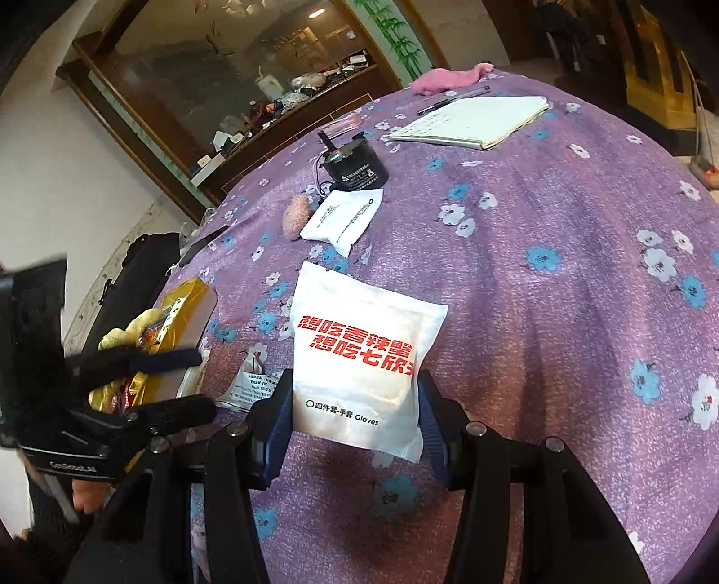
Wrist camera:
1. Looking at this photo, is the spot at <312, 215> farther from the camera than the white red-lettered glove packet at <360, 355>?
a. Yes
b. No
a
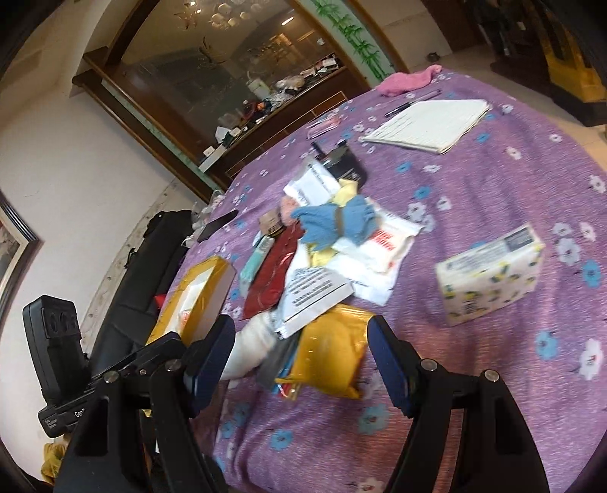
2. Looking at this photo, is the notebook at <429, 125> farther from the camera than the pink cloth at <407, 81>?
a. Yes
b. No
b
